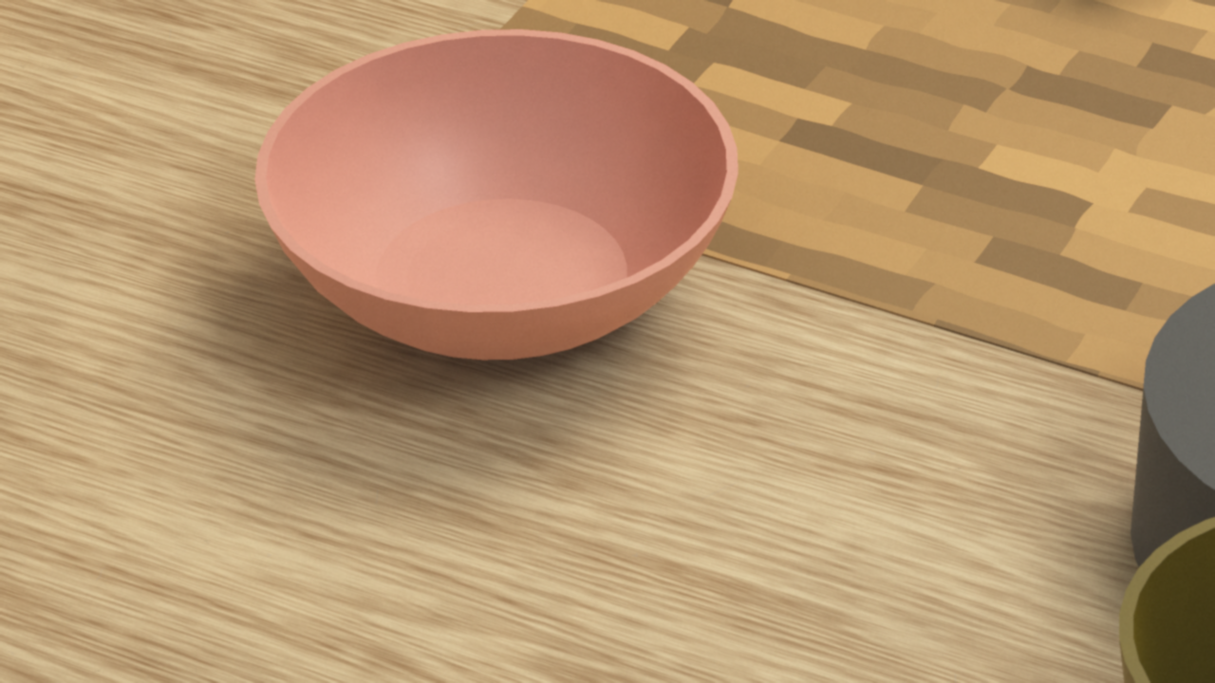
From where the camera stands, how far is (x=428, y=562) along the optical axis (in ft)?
3.219

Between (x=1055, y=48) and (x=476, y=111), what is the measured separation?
180 mm

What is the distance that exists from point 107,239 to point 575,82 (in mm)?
138

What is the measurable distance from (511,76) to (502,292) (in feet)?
0.231

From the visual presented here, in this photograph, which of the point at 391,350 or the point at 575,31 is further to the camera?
the point at 575,31

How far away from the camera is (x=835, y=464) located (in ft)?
3.309

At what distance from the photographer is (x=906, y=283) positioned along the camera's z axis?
3.500 ft

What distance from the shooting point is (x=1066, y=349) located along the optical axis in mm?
1043

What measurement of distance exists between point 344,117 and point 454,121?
3.4cm

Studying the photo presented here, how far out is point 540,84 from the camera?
109.4cm

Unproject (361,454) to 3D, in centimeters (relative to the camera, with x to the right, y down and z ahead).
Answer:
(-6.4, 3.0, 101.5)

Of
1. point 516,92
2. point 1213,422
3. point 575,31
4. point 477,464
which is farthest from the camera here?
point 575,31

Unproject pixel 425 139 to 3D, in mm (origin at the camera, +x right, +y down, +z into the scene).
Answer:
(-51, -56, 1093)

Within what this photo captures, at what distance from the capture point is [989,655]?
3.119 ft

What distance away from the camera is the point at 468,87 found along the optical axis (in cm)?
109.5

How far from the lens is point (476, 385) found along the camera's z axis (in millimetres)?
1036

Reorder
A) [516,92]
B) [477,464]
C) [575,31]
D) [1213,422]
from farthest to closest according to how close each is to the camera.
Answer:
[575,31] > [516,92] > [477,464] > [1213,422]

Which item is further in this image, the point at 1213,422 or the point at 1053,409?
the point at 1053,409

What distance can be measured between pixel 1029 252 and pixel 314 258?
0.666ft

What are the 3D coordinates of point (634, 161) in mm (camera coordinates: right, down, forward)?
(8, -50, 1083)

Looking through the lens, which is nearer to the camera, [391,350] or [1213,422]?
[1213,422]

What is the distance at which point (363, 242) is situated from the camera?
42.19 inches

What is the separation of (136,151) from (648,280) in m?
0.192
